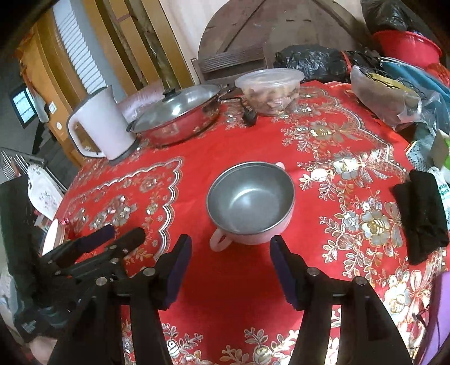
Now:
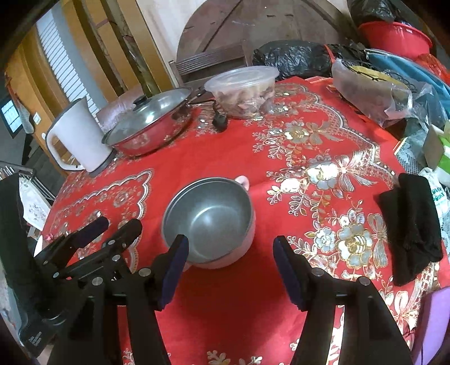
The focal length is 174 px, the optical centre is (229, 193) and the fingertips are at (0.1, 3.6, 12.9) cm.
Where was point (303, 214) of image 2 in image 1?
[331, 199]
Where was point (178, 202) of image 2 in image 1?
[220, 184]
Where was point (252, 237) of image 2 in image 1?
[291, 215]
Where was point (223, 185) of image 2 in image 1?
[264, 169]
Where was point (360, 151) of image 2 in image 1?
[376, 150]
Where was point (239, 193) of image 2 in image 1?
[280, 177]
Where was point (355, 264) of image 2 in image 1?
[376, 243]
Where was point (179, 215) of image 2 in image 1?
[220, 195]
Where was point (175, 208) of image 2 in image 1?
[217, 188]
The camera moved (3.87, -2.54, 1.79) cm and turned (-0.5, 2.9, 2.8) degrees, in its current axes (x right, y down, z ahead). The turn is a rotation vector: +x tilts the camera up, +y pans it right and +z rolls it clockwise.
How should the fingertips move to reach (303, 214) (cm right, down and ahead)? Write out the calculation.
In image 1: (331, 199)
Lens distortion: too large to triangulate
Estimated depth ≈ 19.3 cm
Right of the camera ≈ 8.8 cm
Down from the camera ≈ 2.5 cm
From the fingertips = (right, down, depth) - fingertips = (8.8, 2.5, 19.3) - (0.1, 3.6, 12.9) = (8.7, -1.1, 6.4) cm
Between the fingers? no
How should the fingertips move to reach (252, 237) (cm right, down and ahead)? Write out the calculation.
In image 1: (291, 215)
Lens distortion: too large to triangulate
Estimated depth ≈ 17.0 cm
Right of the camera ≈ 2.3 cm
Down from the camera ≈ 4.5 cm
From the fingertips = (right, down, depth) - fingertips = (2.3, 4.5, 17.0) - (0.1, 3.6, 12.9) = (2.2, 0.9, 4.1) cm
Between the fingers? no
